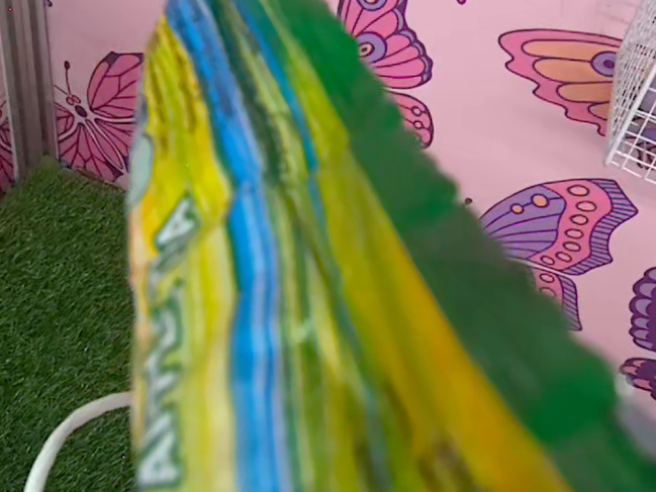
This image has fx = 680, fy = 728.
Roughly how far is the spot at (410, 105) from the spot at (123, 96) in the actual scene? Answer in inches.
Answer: ~12.0 in
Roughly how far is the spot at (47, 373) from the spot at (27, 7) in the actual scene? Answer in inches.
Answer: ~12.7 in
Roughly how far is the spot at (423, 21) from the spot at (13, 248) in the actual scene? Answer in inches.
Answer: ~16.9 in
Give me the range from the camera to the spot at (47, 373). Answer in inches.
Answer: ~23.0 in
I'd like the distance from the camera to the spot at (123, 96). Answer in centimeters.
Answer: ~70.4 cm
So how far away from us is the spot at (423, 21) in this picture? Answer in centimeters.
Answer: ~54.7 cm
